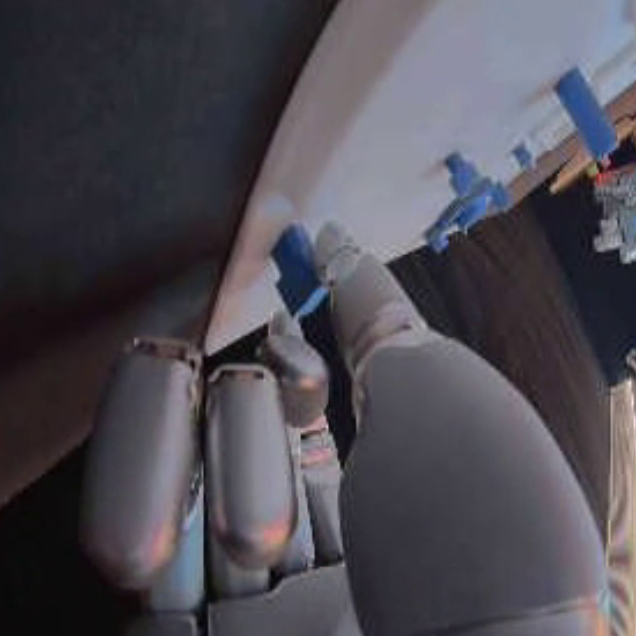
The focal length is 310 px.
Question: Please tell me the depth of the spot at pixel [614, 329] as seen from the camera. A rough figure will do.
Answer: It's 1.97 m away.

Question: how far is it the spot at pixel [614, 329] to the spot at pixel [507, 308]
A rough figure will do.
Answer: roughly 1.97 m

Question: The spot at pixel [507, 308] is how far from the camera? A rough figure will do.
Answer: 1.18 m or so.

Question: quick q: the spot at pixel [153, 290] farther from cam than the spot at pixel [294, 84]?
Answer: Yes.

